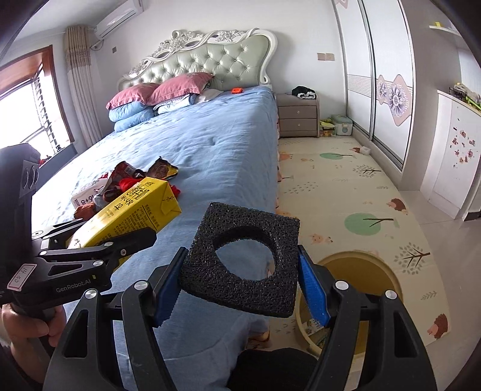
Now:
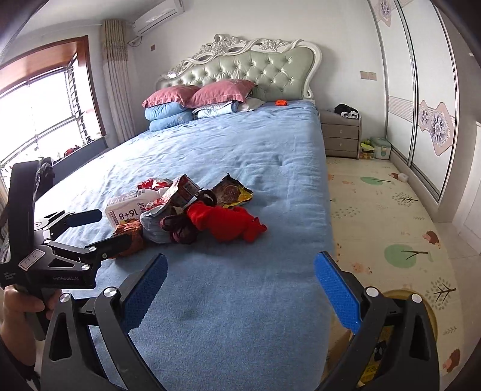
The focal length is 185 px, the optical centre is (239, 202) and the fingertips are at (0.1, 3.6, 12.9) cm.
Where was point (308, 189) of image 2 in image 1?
[228, 160]
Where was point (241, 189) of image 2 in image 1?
[169, 167]
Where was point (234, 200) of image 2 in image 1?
[164, 176]
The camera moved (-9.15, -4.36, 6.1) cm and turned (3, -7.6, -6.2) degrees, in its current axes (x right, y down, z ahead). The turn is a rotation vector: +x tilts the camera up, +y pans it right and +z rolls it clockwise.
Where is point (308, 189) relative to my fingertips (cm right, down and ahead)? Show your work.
Same point in image 1: (228, 160)
Lens distortion: too large to triangulate
Depth by eye ≈ 32.1 cm
Right of the camera ≈ 12.7 cm
Down from the camera ≈ -2.3 cm
Offset = (right, down, depth) - fingertips = (12.7, -2.3, 32.1) - (0.1, 3.6, 12.9) = (12.6, -5.9, 19.2) cm
Between the fingers? no
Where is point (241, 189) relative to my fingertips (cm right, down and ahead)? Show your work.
Same point in image 1: (169, 167)
Lens distortion: too large to triangulate
Depth by eye ≈ 31.6 cm
Right of the camera = (x - centre x) * depth / focal length = (241 - 239) * 31.6 / 185 = 0.3 cm
Down from the camera = (y - centre y) * depth / focal length = (189 - 202) * 31.6 / 185 = -2.2 cm
Offset = (right, down, depth) - fingertips = (0.3, -2.2, 31.6) - (0.1, 3.6, 12.9) = (0.2, -5.8, 18.7) cm
Between the fingers? no
